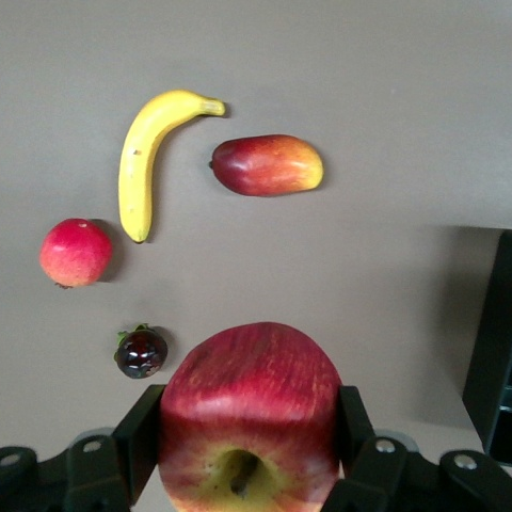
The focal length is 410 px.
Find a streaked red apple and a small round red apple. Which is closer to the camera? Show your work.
Streaked red apple: at (249, 404), depth ≈ 12.7 cm
Small round red apple: at (76, 253), depth ≈ 46.1 cm
Compare the depths: 12.7 < 46.1
Closer: streaked red apple
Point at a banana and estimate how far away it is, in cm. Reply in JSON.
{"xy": [171, 109], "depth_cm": 45.4}
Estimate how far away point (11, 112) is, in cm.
50.3
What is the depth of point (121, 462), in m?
0.113
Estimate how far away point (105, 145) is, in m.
0.499
